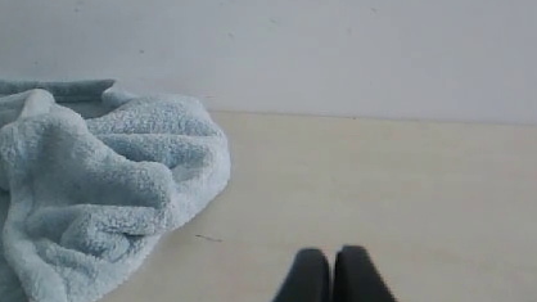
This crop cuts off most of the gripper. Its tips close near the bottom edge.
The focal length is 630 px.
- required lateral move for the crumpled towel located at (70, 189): left
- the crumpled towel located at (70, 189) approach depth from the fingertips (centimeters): 31.5
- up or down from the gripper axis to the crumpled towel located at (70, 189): down
